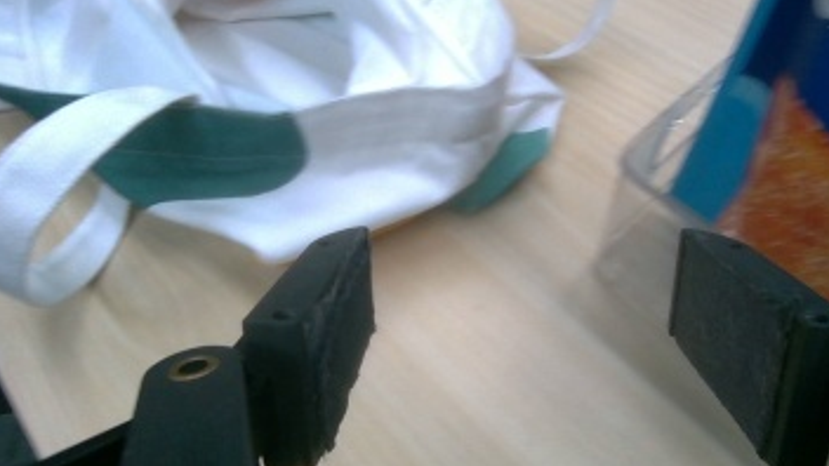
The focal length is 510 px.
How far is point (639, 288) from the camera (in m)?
0.232
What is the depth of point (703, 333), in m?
0.089
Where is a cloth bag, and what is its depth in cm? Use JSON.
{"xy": [290, 90], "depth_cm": 30.5}
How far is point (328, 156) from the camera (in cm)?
21.8
